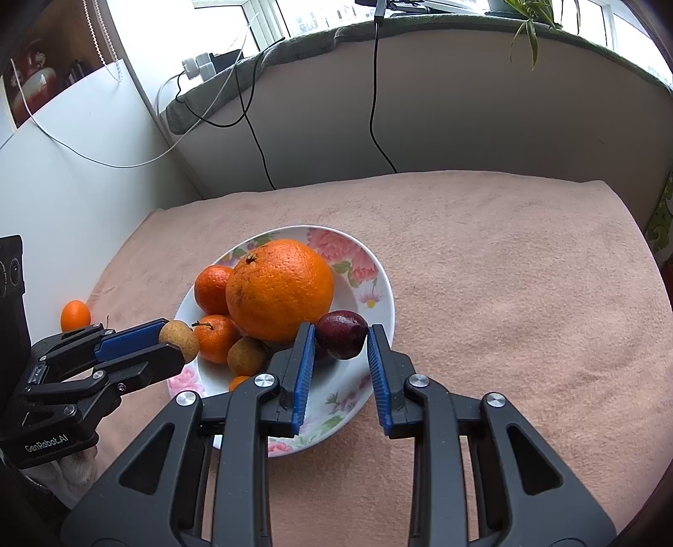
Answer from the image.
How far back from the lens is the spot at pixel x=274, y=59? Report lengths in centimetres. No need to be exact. 30
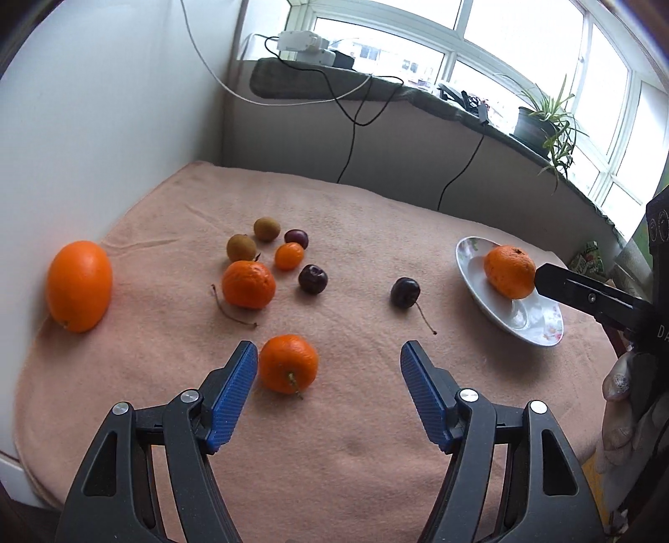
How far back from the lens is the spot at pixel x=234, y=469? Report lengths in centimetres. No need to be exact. 11
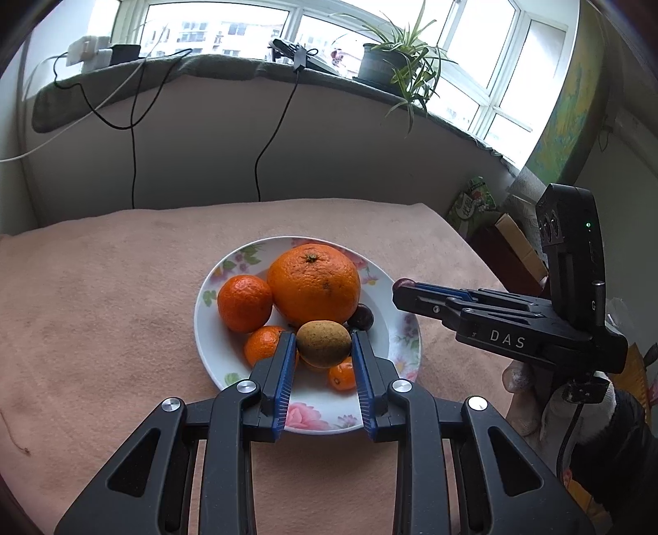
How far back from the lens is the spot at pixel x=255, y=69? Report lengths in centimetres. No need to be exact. 29
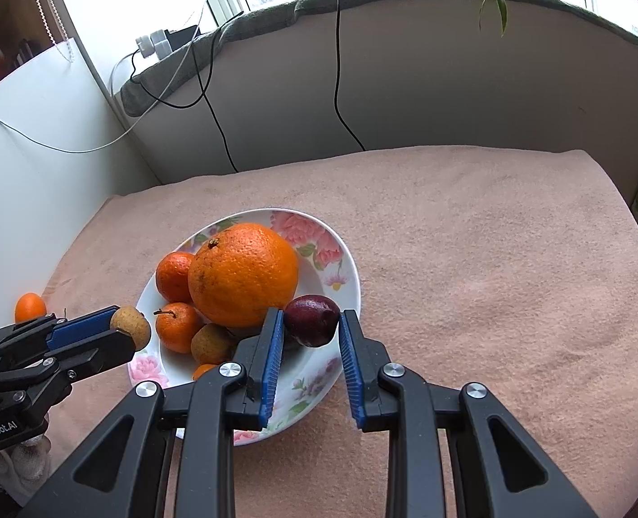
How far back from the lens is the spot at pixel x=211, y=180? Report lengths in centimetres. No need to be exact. 34
